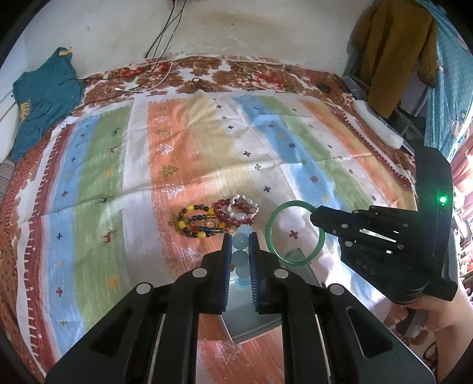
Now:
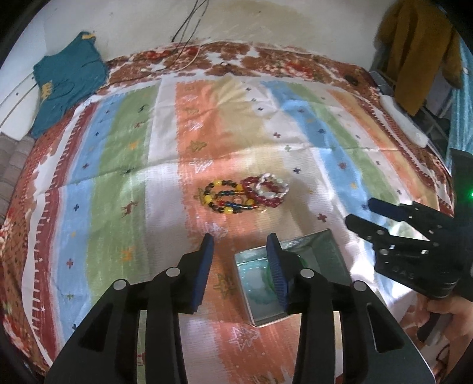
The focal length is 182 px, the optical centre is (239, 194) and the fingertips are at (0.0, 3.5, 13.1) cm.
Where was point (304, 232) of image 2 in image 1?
[277, 250]
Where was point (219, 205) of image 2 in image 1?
[193, 230]
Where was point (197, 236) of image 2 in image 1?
[174, 262]
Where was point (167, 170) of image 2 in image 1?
[142, 197]
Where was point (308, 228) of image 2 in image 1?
[280, 246]
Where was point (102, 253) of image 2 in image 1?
[89, 282]
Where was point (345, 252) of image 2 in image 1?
[319, 266]
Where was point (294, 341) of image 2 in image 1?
[276, 353]
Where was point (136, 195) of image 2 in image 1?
[114, 224]
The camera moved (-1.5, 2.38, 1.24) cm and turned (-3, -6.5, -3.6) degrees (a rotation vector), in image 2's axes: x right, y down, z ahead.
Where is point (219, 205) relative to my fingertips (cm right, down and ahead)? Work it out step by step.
In image 1: (193, 230)
Lens distortion: too large to triangulate
Estimated depth ≈ 30.1 cm
Right of the camera = (x - centre x) · depth / focal length = (219 - 239) · 30.1 / 182 = -3.3 cm
Down from the camera = (y - centre y) · depth / focal length = (205 - 194) · 30.1 / 182 = 1.8 cm
From the fingertips = (right, down, depth) - fingertips = (-3.3, 1.8, 30.1) - (0.0, 3.5, 13.1) = (-3.3, -1.7, 17.0) cm
If I closed now, would that point be between the fingertips? no
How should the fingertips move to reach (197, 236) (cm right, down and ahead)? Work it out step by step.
In image 1: (174, 262)
Lens distortion: too large to triangulate
Estimated depth ≈ 26.1 cm
Right of the camera ≈ -6.4 cm
Down from the camera ≈ 6.2 cm
From the fingertips = (right, down, depth) - fingertips = (-6.4, 6.2, 26.1) - (0.0, 3.5, 13.1) = (-6.4, 2.7, 13.0) cm
If I closed now, would that point be between the fingertips? no
